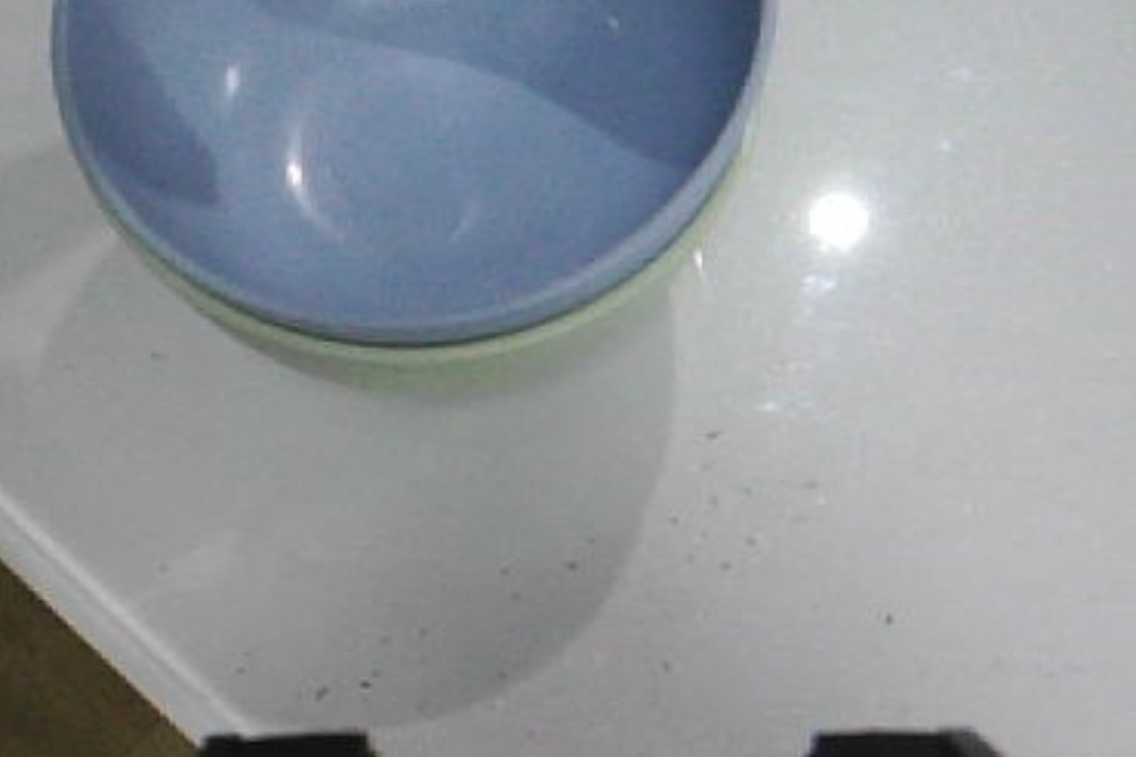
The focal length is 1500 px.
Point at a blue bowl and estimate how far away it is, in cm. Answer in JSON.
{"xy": [407, 41], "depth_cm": 34.1}
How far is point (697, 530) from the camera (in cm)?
31.2
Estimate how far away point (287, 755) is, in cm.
10.6
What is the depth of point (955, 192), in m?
0.344
